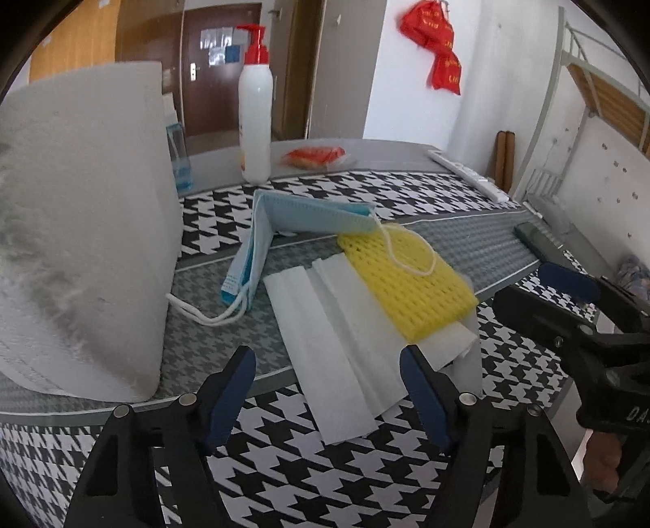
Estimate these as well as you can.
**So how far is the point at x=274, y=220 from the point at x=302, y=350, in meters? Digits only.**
0.110

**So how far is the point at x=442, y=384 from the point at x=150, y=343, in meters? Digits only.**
0.147

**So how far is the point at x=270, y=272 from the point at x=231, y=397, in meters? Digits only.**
0.118

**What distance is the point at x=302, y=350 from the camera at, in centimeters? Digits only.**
14.1

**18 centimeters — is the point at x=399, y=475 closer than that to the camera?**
yep

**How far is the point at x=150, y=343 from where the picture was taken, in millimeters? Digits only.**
114

